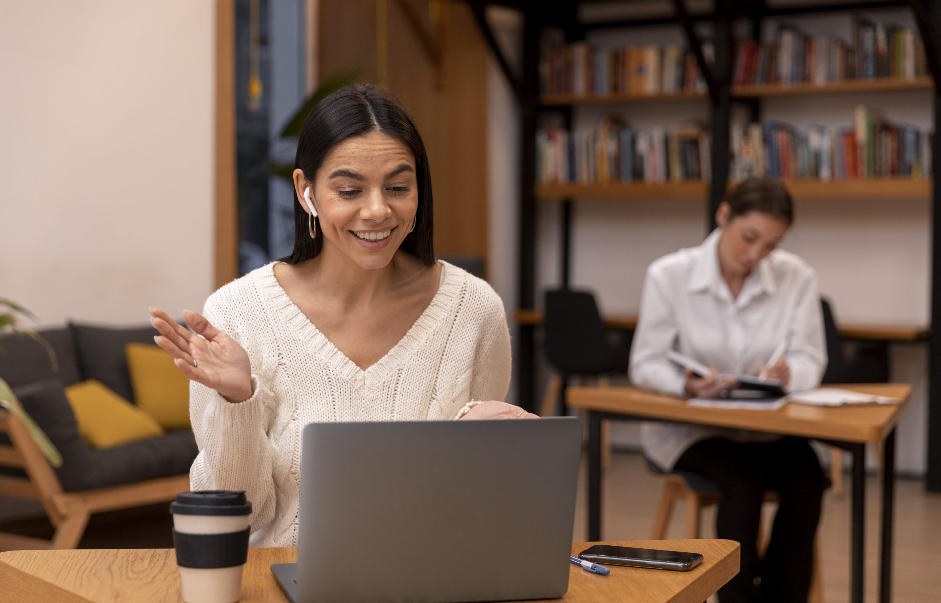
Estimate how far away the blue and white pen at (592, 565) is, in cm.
130.2
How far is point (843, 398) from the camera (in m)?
2.713
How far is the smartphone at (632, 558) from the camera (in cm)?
134.2
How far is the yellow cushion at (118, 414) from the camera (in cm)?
359.2
